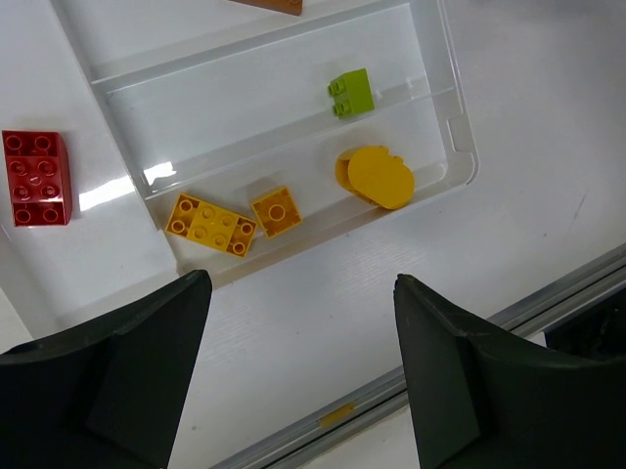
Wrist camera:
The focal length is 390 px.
Question: To avoid a collision with the small red plastic brick at 35,155, should the gripper sidestep left or right?
Answer: right

Question: In the wrist camera image, does the small red plastic brick at 35,155 need to be moved right or left to be at the lime green brick at 350,92?
Answer: right

Question: Would the fingertips overshoot the level of the small red plastic brick at 35,155 were the gripper moved 70mm forward along its axis?
Answer: no

